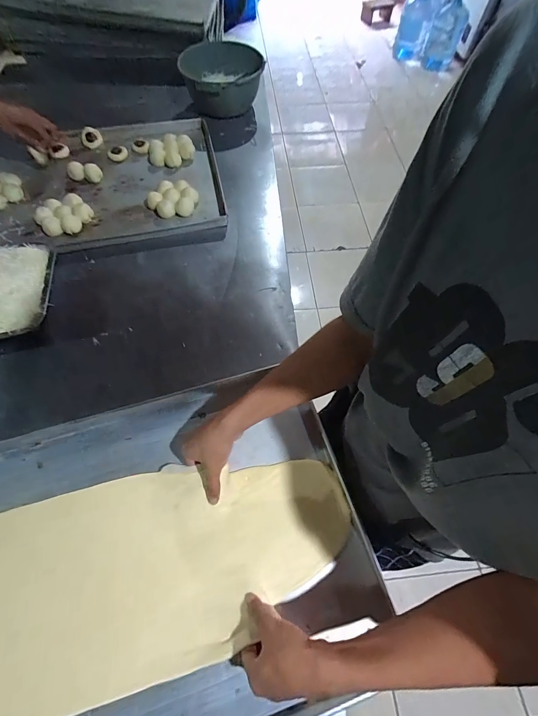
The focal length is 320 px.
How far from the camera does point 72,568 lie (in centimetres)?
46.7

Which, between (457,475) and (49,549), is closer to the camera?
(457,475)

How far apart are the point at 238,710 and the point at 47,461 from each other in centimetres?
43.9

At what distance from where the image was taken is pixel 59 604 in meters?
0.443

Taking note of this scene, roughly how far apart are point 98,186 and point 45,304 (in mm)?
400

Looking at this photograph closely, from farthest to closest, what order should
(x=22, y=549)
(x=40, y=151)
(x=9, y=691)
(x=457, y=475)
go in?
(x=40, y=151), (x=22, y=549), (x=9, y=691), (x=457, y=475)

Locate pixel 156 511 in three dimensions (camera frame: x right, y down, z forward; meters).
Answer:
(-0.173, 0.237, 0.497)

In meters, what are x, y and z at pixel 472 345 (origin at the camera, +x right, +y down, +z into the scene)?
(0.161, -0.010, 0.256)

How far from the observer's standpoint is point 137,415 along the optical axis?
56.3 centimetres

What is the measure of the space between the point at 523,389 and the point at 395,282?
137 mm

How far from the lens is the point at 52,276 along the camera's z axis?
0.643m

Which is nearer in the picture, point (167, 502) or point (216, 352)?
point (167, 502)

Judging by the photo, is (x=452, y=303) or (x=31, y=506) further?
(x=31, y=506)

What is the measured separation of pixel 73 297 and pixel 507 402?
723 millimetres

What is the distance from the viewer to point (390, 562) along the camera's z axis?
58.5cm

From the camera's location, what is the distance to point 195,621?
1.422ft

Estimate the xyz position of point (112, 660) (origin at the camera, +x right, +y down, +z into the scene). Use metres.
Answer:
(-0.202, 0.390, 0.417)

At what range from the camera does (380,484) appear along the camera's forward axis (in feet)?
1.483

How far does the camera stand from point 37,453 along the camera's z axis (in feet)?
1.754

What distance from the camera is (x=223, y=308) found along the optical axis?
26.38 inches

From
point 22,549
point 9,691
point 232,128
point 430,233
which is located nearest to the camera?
point 430,233

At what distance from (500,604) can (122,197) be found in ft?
3.323

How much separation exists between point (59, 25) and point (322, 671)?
183.8 cm
